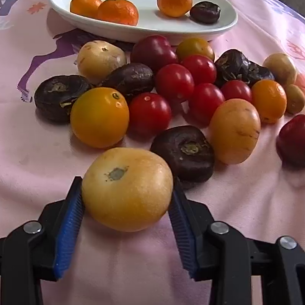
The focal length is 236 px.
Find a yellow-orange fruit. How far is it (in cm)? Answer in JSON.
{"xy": [128, 189], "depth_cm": 9.6}
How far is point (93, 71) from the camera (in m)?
0.18
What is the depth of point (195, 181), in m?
0.13
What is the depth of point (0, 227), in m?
0.11
